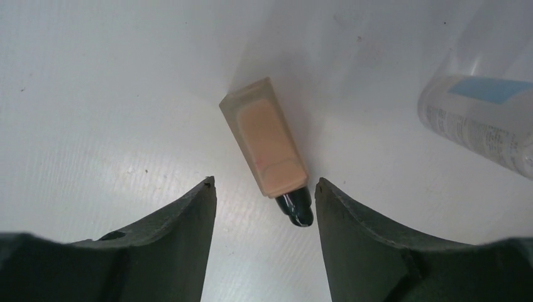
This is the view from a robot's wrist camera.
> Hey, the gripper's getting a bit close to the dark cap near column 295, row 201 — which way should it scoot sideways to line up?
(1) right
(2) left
(1) right
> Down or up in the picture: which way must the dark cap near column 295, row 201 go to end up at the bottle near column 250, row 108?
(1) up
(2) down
(1) up
